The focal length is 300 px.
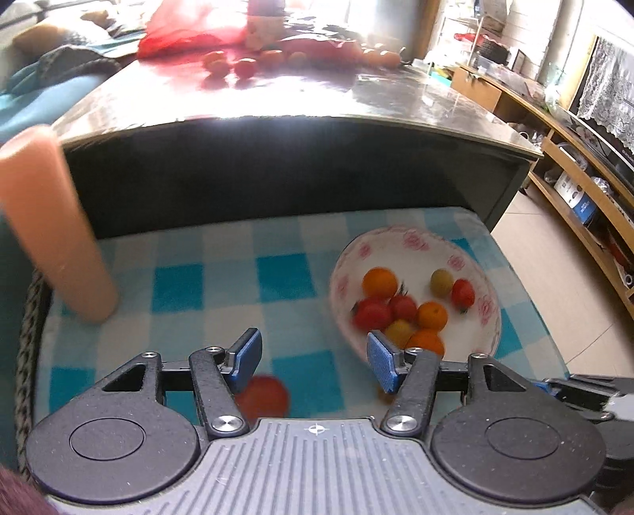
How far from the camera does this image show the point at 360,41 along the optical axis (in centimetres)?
53.0

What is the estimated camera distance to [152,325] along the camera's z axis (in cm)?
25.0

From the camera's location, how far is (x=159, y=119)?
0.205 meters

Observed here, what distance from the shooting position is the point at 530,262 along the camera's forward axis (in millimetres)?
840

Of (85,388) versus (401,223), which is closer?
(85,388)

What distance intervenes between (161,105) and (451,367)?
0.308 m

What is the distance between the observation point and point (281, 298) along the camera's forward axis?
29.2 centimetres

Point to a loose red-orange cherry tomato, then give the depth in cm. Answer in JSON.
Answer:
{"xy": [265, 397], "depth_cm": 19.7}

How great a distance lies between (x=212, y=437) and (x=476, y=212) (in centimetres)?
48.5

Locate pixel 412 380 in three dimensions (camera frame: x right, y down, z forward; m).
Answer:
(0.029, 0.034, 0.081)

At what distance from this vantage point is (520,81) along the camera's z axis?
38.79 inches

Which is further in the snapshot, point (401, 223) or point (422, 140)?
point (401, 223)

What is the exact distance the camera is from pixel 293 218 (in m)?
0.349

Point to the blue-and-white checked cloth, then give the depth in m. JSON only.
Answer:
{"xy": [191, 285], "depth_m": 0.285}

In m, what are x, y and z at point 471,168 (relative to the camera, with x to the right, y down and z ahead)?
(0.210, -0.134, 0.345)

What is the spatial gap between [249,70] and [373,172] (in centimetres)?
19.8

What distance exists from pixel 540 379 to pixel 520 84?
1.488 metres

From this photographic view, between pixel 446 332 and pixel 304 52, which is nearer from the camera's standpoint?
pixel 446 332

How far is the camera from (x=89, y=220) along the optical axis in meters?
0.270
